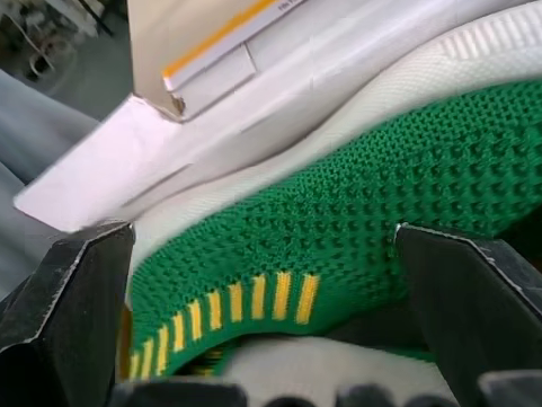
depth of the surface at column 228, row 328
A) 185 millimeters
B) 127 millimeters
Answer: B) 127 millimeters
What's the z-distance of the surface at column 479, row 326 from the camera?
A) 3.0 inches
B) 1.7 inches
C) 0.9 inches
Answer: A) 3.0 inches
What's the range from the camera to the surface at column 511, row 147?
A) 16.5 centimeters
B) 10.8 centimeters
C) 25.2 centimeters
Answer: B) 10.8 centimeters
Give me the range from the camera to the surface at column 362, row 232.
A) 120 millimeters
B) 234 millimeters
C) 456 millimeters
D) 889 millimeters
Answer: A) 120 millimeters
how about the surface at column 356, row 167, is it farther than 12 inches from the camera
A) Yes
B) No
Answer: B) No
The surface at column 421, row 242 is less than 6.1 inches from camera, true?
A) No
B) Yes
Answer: B) Yes
